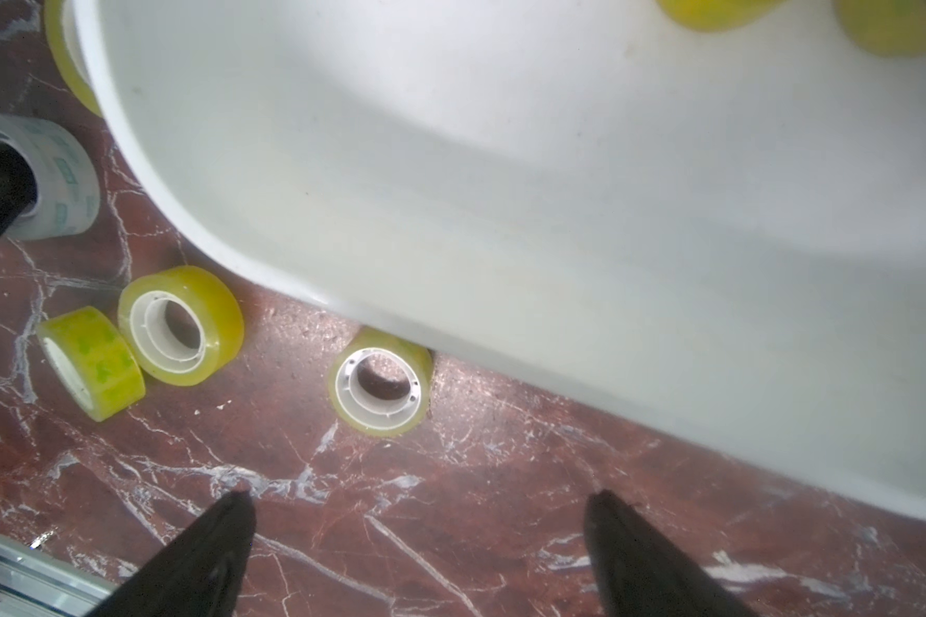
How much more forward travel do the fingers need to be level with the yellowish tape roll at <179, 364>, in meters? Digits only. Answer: 0.068
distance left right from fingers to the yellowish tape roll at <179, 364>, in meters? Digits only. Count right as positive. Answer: -0.108
